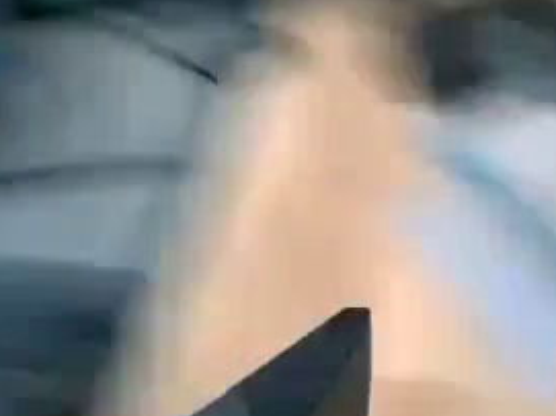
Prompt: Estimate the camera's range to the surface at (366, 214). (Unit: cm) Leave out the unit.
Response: 24.1

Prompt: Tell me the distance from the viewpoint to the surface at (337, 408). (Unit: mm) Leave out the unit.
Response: 78

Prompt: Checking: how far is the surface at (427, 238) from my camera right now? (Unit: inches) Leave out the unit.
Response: 9.0

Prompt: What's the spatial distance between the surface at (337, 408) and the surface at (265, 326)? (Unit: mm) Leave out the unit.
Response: 149

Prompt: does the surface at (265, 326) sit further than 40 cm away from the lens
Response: No.

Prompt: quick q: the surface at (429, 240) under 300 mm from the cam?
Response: Yes.

